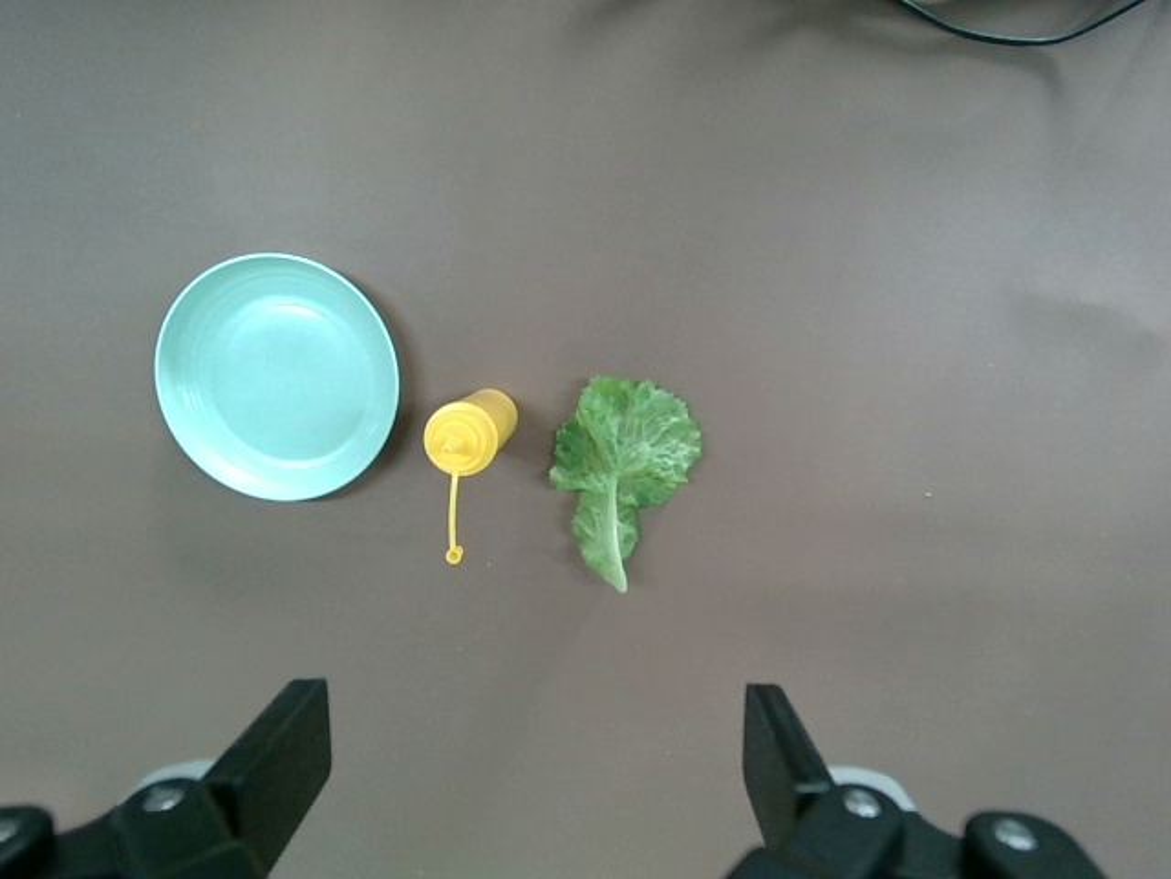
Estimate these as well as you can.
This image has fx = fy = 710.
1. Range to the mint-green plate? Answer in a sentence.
From the look of it, the mint-green plate is 588 mm from the camera.
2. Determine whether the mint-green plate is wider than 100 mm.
Yes
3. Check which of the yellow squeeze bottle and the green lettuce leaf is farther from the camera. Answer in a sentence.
For the yellow squeeze bottle versus the green lettuce leaf, the deeper object is the green lettuce leaf.
